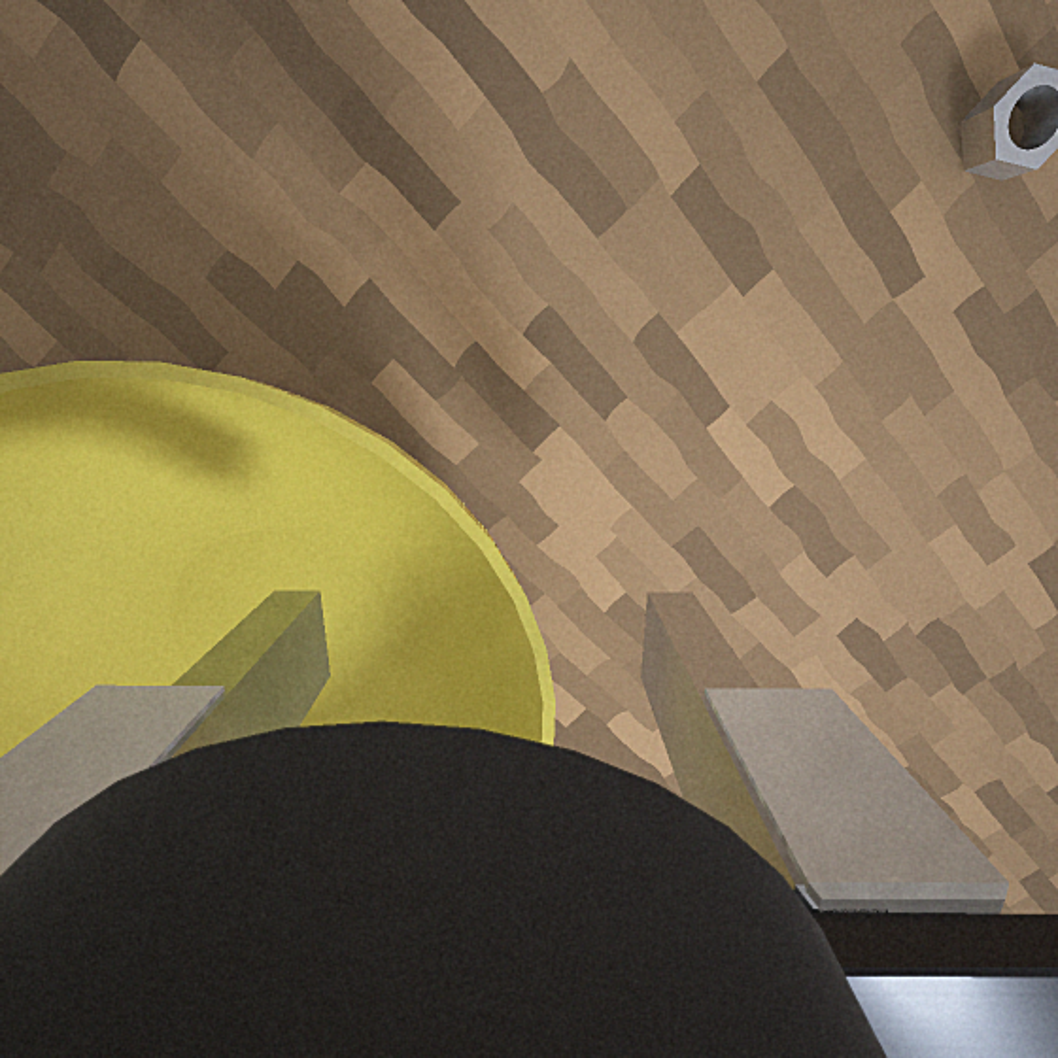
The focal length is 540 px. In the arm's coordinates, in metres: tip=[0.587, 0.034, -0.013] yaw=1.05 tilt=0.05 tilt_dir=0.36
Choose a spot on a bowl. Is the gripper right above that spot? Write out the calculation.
Bowl: at (231, 522)
Where the gripper would land: (487, 596)
Gap right in the picture ≈ -0.076 m
Gap up in the picture ≈ 0.015 m
Picture right, in the arm's axes = (cos(yaw), sin(yaw)) = (cos(1.05), sin(1.05)) = (0.498, 0.867)
Picture up, in the arm's axes = (-sin(yaw), cos(yaw)) = (-0.867, 0.498)
Move = gap right × picture right + gap up × picture up = -0.076 × (0.498, 0.867) + 0.015 × (-0.867, 0.498) = (-0.051, -0.058) m
Goal = tip + move = (0.587, 0.034) + (-0.051, -0.058) = (0.536, -0.024) m
Distance to move = √((-0.051)² + (-0.058)²) = 0.077 m
Lined up (within 0.02 m)? 0.077 ≥ 0.02, so no
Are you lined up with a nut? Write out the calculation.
Nut: at (990, 125)
Where the gripper would land: (487, 596)
Gap right in the picture ≈ 0.122 m
Gap up in the picture ≈ 0.115 m
Picture right, in the arm's axes = (cos(yaw), sin(yaw)) = (cos(1.05), sin(1.05)) = (0.498, 0.867)
Picture up, in the arm's axes = (-sin(yaw), cos(yaw)) = (-0.867, 0.498)
Move = gap right × picture right + gap up × picture up = 0.122 × (0.498, 0.867) + 0.115 × (-0.867, 0.498) = (-0.039, 0.163) m
Goal = tip + move = (0.587, 0.034) + (-0.039, 0.163) = (0.548, 0.197) m
Distance to move = √((-0.039)² + 0.163²) = 0.168 m
Lined up (within 0.02 m)? 0.168 ≥ 0.02, so no
